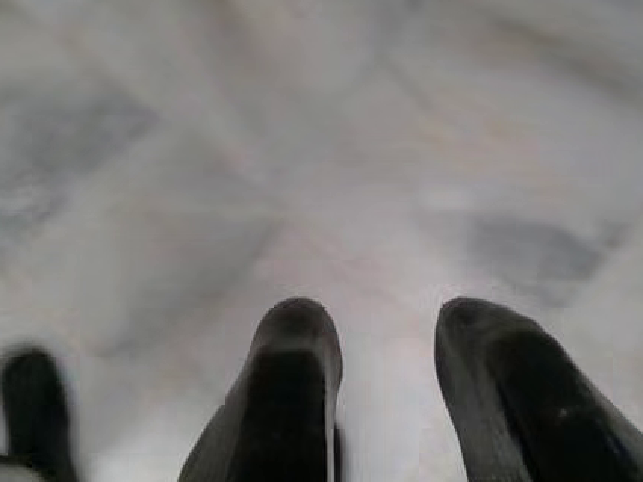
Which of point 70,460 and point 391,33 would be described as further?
point 391,33

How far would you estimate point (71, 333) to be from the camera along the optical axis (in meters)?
0.650

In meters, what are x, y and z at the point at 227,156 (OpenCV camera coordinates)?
(-0.101, -0.090, 0.663)

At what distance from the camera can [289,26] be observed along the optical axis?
26.87 inches

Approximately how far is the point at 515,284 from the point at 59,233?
492 millimetres

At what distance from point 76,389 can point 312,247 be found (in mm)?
294

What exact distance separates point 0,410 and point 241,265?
287 mm

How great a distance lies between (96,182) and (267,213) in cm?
19.3

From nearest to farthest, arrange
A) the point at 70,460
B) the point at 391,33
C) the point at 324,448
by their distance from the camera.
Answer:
the point at 324,448 < the point at 70,460 < the point at 391,33

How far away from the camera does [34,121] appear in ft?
2.304

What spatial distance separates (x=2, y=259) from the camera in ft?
2.182

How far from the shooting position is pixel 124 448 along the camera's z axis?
0.632 meters

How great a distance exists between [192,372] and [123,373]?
7.5cm

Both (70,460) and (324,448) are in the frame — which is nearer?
(324,448)

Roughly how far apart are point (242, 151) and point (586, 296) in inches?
15.53

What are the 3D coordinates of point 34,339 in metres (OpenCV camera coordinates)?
(-0.310, 0.106, 0.651)

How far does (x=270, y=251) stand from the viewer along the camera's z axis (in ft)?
2.134

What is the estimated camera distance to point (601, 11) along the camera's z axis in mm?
848

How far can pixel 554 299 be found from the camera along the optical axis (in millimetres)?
633

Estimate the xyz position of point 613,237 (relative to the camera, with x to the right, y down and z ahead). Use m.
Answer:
(0.314, -0.003, 0.654)

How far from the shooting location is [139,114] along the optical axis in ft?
2.236

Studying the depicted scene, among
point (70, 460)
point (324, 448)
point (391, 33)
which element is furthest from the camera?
point (391, 33)
